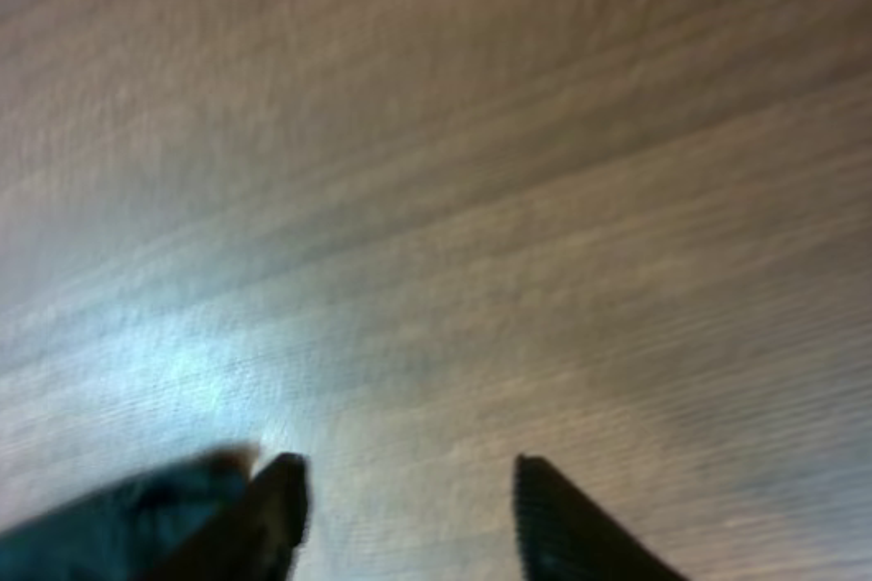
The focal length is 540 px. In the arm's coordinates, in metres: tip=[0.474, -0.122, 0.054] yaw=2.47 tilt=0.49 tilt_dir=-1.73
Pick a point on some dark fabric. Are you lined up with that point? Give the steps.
Dark fabric: pixel (107, 537)
Spot straight below the gripper: (466, 402)
Gap right in the picture ≈ -0.133 m
Gap up in the picture ≈ -0.061 m
Picture right, in the arm's axes = (cos(yaw), sin(yaw)) = (cos(2.47), sin(2.47)) = (-0.783, 0.622)
Picture up, in the arm's axes = (-sin(yaw), cos(yaw)) = (-0.622, -0.783)
Move = gap right · picture right + gap up · picture up = -0.133 · (-0.783, 0.622) + (-0.061) · (-0.622, -0.783) = (0.142, -0.035) m
Target = tip + move = (0.474, -0.122) + (0.142, -0.035) = (0.616, -0.157) m
Distance to move = √(0.142² + (-0.035)²) = 0.146 m
Lined up (within 0.02 m)? 0.146 ≥ 0.02, so no
